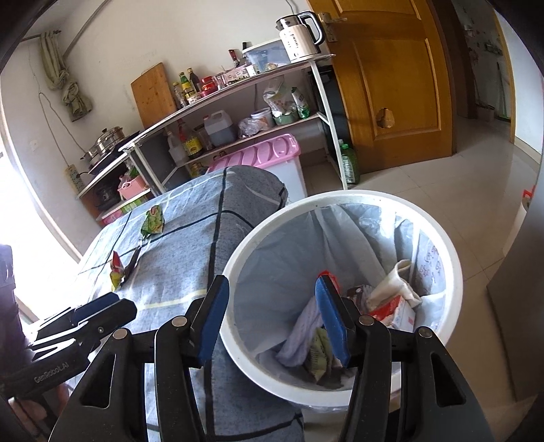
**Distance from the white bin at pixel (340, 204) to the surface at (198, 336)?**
24.5 centimetres.

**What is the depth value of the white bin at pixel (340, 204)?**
26.8 centimetres.

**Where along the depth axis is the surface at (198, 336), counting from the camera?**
6.8 centimetres.

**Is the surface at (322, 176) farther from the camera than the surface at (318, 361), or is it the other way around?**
The surface at (322, 176).

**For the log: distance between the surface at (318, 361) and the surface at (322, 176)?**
120.5 centimetres.

